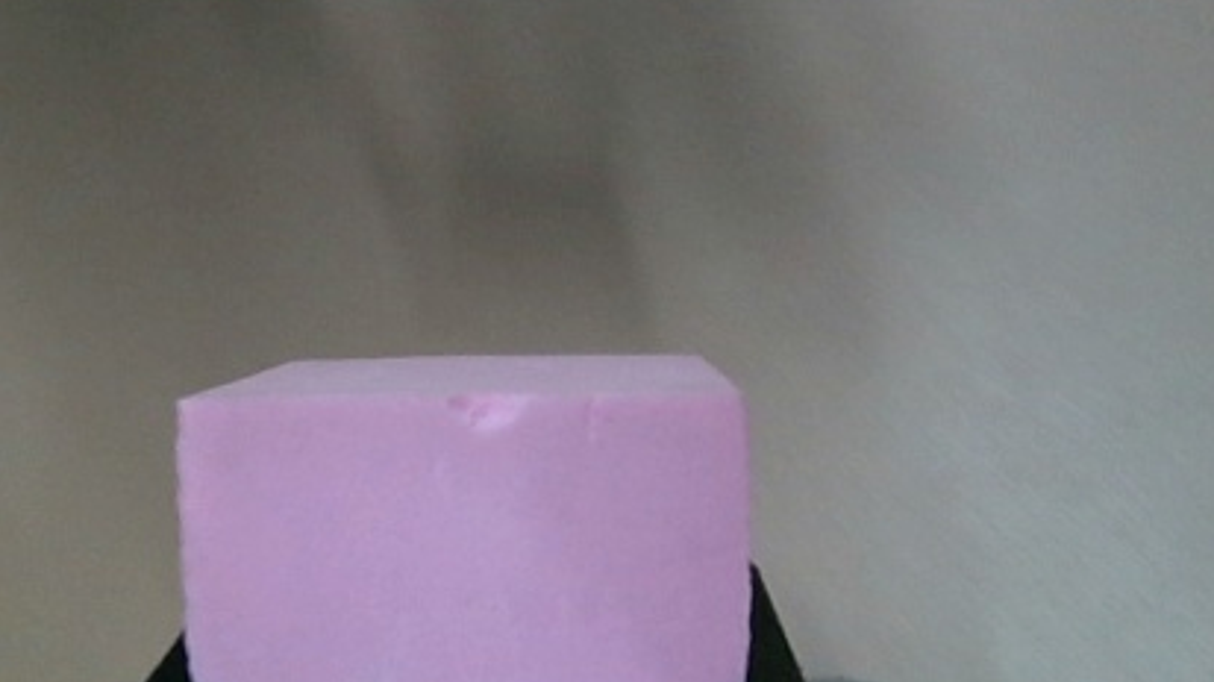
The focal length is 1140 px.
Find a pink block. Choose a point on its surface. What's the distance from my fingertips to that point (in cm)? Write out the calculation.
Where the fingertips would meet: pixel (493, 609), depth ≈ 16.4 cm
Pink block: pixel (465, 571), depth ≈ 11.6 cm
Forward = object depth − fingertip depth = 11.6 − 16.4 = -4.8 cm
Right of the fingertips ≈ 0.0 cm
Down from the fingertips ≈ -2.1 cm
Total distance = √(forward² + right² + down²) = √((-4.8)² + 0.0² + (-2.1)²) = 5.2 cm
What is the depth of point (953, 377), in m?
0.289
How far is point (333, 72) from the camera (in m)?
0.323
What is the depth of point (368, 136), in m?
0.322
